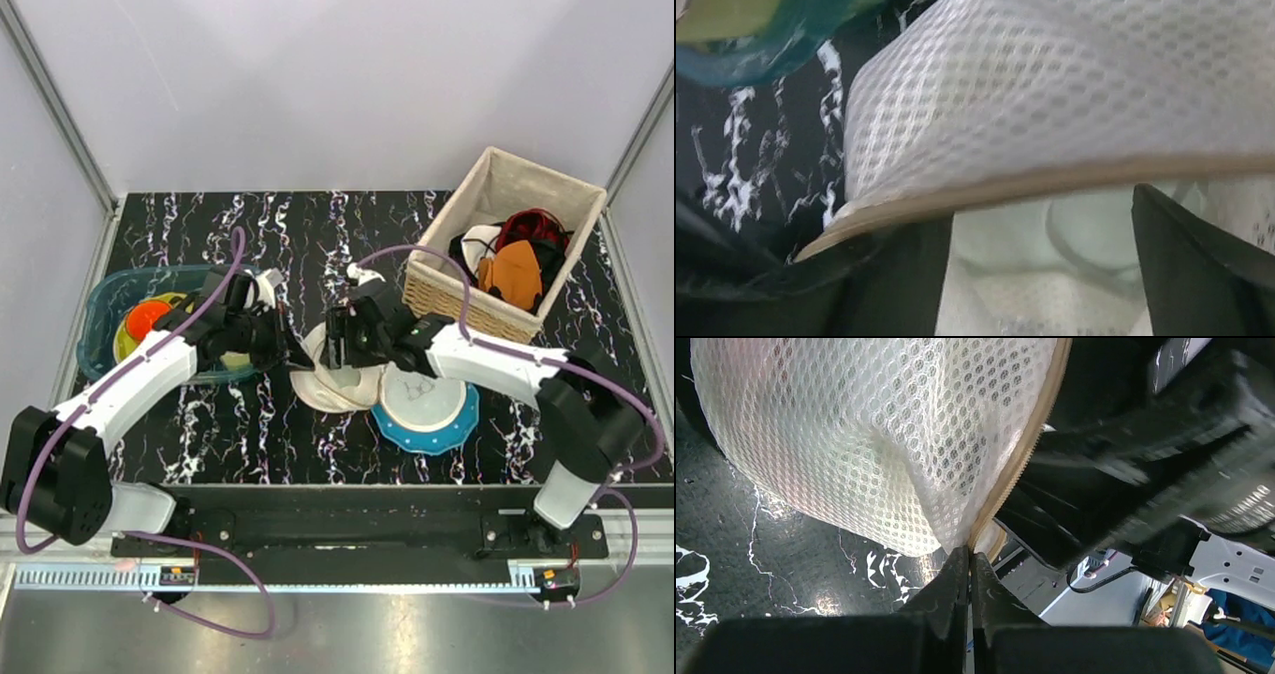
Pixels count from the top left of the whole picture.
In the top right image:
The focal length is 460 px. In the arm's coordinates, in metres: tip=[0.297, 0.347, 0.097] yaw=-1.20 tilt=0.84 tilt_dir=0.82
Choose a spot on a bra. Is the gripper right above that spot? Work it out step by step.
Bra: at (1070, 229)
Spot straight below the gripper: (1116, 153)
Error right in the picture ≈ -0.005 m
Error up in the picture ≈ -0.025 m
Picture right, in the arm's axes = (cos(yaw), sin(yaw)) = (cos(-1.20), sin(-1.20)) = (0.362, -0.932)
Picture up, in the arm's axes = (-sin(yaw), cos(yaw)) = (0.932, 0.362)
Move = error right * picture right + error up * picture up = -0.005 * (0.362, -0.932) + (-0.025) * (0.932, 0.362) = (-0.025, -0.004) m
Target = tip + move = (0.297, 0.347) + (-0.025, -0.004) = (0.272, 0.343) m
Distance to move = sqrt((-0.025)^2 + (-0.004)^2) = 0.025 m
Lined up (within 0.02 m)? 0.025 >= 0.02, so no
